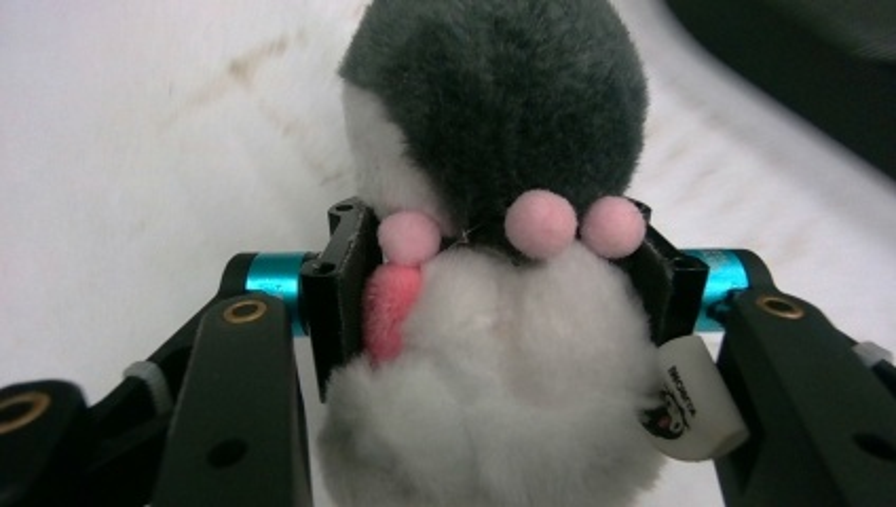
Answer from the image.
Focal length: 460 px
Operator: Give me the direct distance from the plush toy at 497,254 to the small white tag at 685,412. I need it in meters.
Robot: 0.042 meters
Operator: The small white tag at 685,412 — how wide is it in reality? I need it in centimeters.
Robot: 1.4 centimeters
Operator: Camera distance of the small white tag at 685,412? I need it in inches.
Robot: 2.8 inches
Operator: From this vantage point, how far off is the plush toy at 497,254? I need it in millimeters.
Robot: 91 millimeters
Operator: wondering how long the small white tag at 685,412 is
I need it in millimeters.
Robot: 19 millimeters
